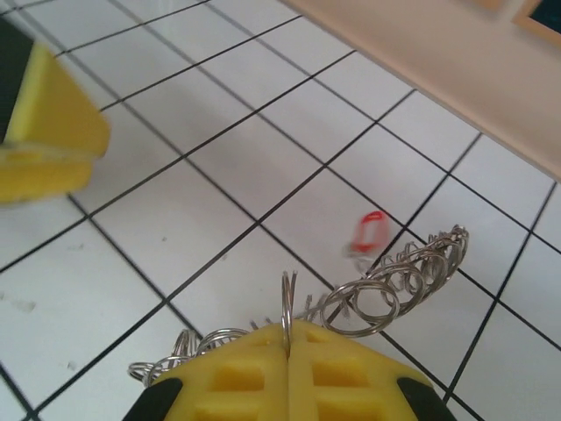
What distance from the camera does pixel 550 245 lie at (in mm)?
349

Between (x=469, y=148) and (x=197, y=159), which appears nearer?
(x=197, y=159)

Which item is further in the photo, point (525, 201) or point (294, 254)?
point (525, 201)

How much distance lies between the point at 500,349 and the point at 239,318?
21.5cm

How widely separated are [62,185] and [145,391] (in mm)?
158

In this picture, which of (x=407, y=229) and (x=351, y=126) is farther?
(x=351, y=126)

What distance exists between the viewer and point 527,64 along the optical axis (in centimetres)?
38.8

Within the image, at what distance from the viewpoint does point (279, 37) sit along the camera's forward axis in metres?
0.463

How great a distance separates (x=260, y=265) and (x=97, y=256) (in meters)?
0.127

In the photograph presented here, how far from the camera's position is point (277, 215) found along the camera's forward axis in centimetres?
31.4

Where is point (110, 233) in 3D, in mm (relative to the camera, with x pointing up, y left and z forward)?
(-16, 138, 279)

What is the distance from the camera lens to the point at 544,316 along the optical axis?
11.98 inches

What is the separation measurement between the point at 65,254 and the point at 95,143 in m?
0.175

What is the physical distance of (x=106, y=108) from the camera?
35.1cm

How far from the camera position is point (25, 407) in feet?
0.691

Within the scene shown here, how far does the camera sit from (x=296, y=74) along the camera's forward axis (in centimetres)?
42.7

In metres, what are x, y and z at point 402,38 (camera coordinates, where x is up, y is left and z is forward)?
(0.236, -0.164, 0.460)
